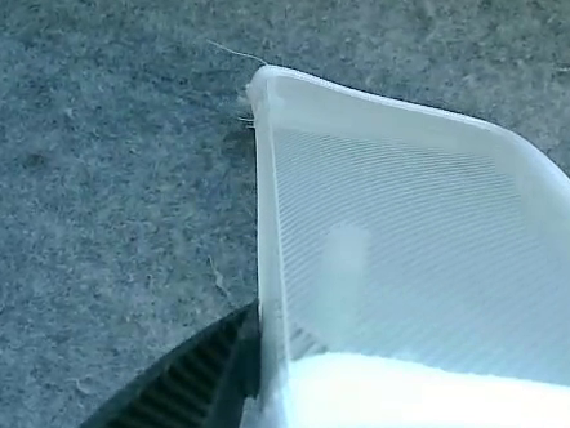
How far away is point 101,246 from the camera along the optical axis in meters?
0.284

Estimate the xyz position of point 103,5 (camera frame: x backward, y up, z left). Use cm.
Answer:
(-30.6, 10.8, 9.4)

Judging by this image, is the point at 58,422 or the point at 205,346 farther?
the point at 58,422

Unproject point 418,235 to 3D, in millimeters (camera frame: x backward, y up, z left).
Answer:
(-262, -10, -60)

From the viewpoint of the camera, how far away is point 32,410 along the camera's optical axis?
270 millimetres

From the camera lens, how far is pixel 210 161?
0.290 metres

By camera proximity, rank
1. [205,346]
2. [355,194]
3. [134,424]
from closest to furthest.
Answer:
[134,424]
[205,346]
[355,194]

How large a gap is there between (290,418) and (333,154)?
0.192 metres

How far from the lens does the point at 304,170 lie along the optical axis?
269mm

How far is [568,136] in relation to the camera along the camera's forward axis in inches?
11.40

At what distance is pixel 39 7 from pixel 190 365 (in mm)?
263

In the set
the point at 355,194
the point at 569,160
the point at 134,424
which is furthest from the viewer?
the point at 569,160

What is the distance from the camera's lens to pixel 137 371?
273 millimetres

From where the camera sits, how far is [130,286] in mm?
280

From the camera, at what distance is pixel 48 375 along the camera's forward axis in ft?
0.896

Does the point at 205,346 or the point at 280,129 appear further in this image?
the point at 280,129

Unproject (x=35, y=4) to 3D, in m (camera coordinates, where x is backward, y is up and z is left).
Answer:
(-0.307, 0.109, 0.130)

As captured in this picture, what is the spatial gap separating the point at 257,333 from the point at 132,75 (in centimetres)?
20.8

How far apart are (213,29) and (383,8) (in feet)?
0.287

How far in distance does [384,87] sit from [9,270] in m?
0.206

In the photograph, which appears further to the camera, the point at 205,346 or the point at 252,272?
the point at 252,272

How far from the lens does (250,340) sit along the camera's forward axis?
0.126 metres

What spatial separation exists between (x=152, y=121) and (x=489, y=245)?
17.3 cm
